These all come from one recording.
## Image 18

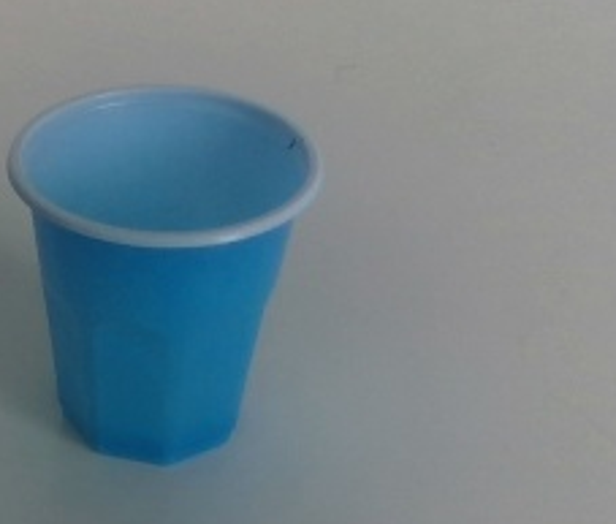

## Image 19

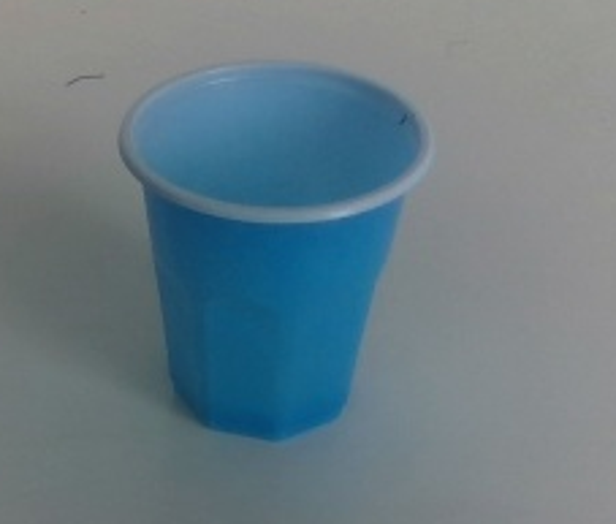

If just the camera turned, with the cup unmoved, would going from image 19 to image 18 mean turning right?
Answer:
Yes
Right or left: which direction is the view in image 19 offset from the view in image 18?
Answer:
Left
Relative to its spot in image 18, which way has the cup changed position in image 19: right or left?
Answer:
Right
